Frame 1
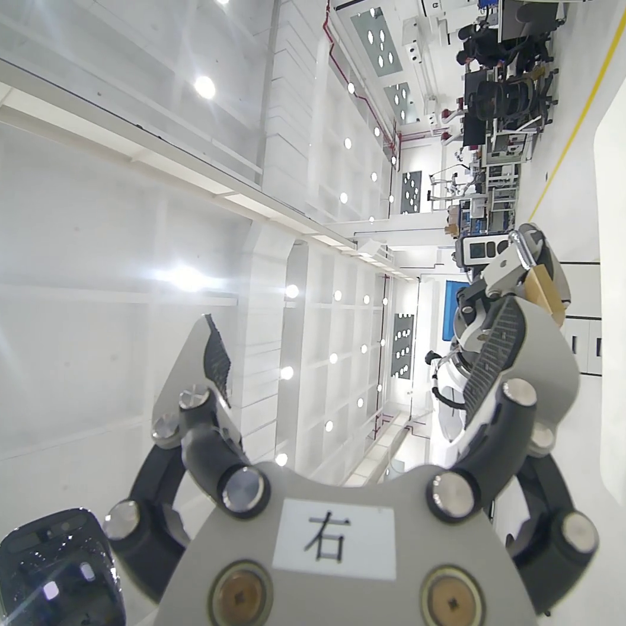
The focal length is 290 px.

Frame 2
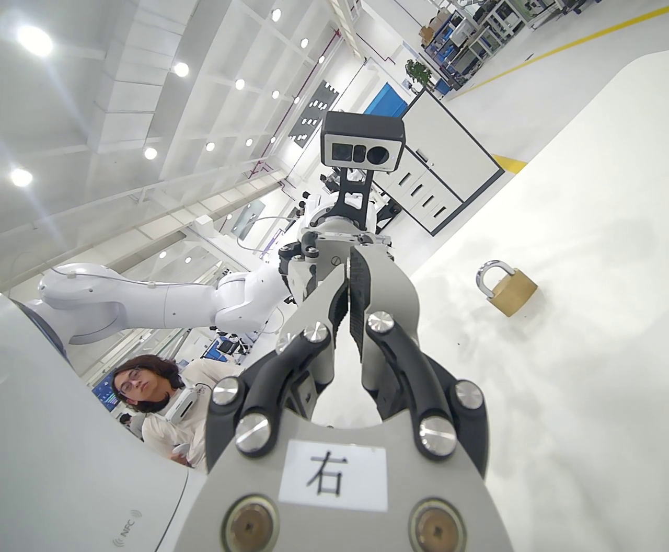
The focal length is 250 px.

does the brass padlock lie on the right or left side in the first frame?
right
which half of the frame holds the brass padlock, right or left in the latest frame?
right
